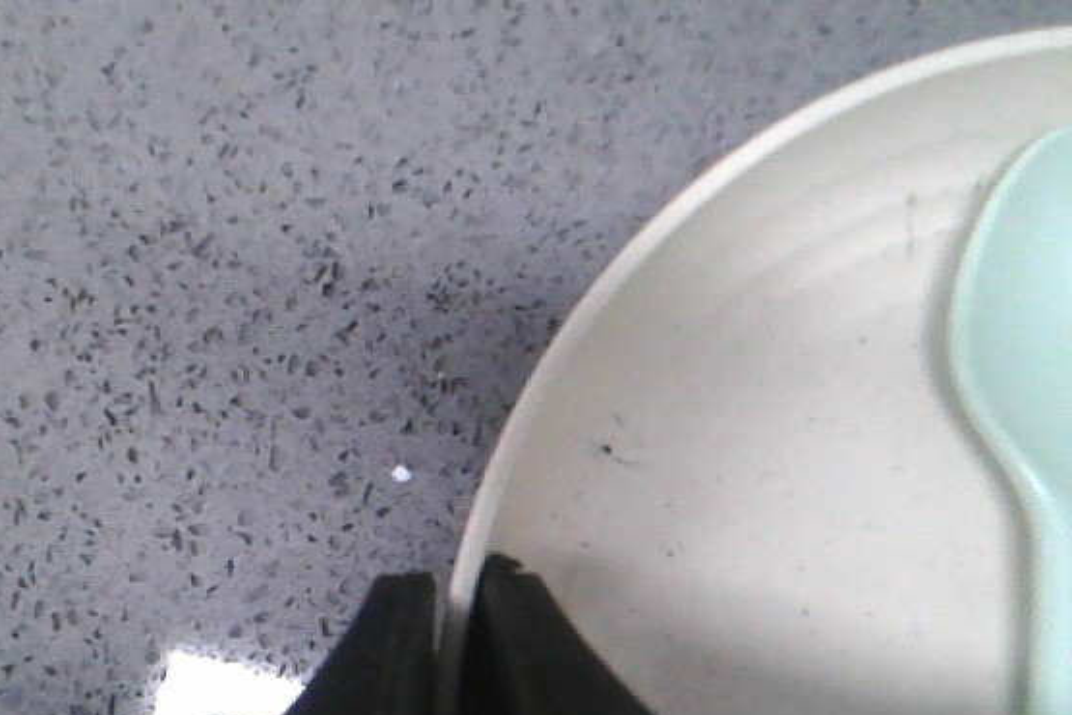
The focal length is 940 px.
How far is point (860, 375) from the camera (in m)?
0.15
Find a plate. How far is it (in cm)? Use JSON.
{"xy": [744, 478], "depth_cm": 15.0}
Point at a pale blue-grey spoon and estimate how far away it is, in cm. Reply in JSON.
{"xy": [1015, 285], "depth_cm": 14.6}
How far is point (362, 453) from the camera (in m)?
0.16
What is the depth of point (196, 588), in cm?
15.7
